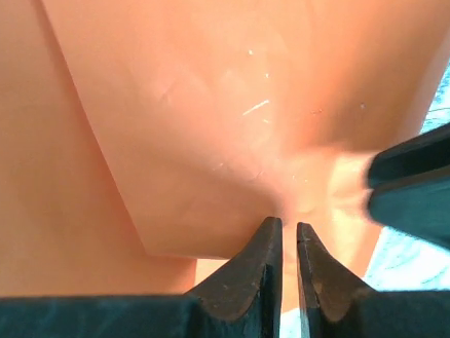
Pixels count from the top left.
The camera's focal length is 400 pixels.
### How far off is the light orange paper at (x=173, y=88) from the hand's fingertips?
1: 6.5cm
2: 14.6cm
3: 21.8cm
4: 9.8cm
1

